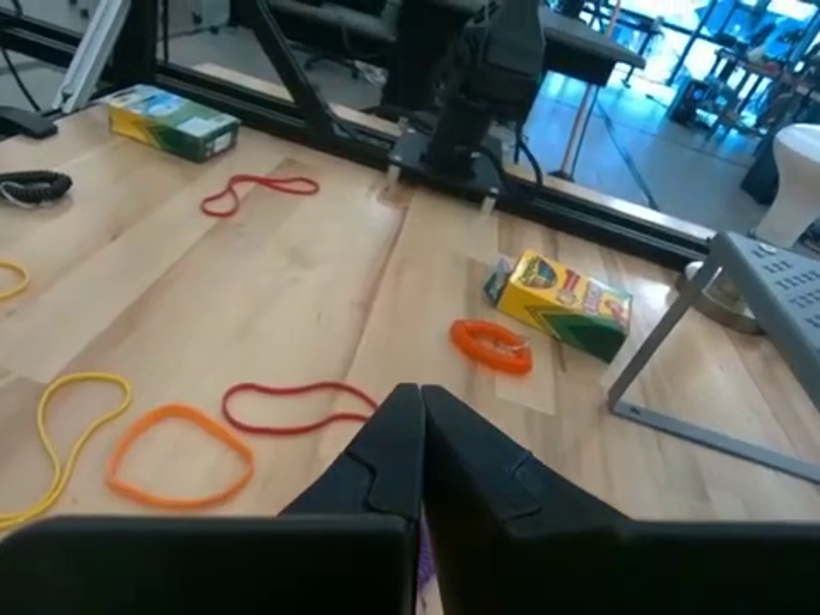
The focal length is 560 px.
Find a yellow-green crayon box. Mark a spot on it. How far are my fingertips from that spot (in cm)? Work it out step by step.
Where the fingertips would meet: at (428, 406), depth ~ 10.9 cm
Yellow-green crayon box: at (552, 298), depth ~ 42.3 cm
Forward = object depth - fingertip depth = 42.3 - 10.9 = 31.4 cm
Right of the fingertips ~ 12.5 cm
Down from the fingertips ~ -2.9 cm
Total distance = sqrt(forward**2 + right**2 + down**2) = sqrt(31.4**2 + 12.5**2 + (-2.9)**2) = 33.9 cm
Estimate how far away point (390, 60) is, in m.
1.002
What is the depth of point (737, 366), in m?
0.473
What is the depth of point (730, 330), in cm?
52.5
